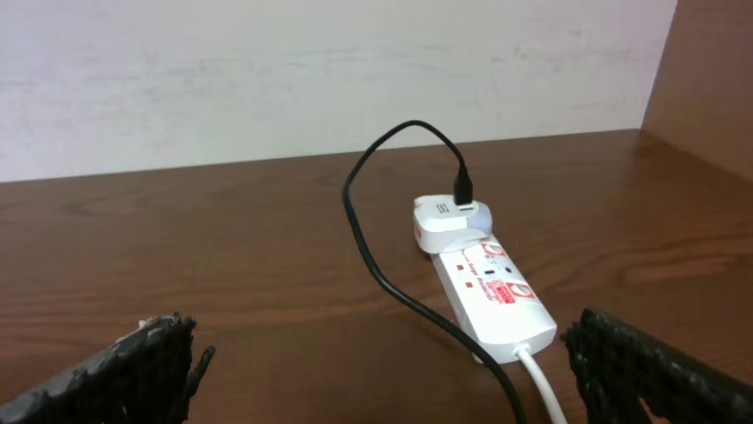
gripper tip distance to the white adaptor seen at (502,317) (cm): 21.4
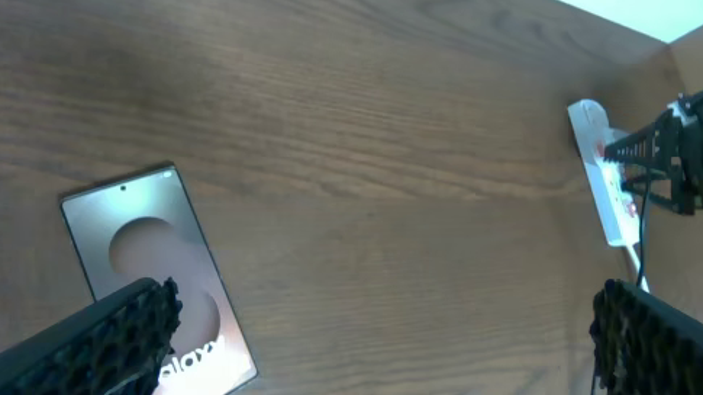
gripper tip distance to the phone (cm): 28.4
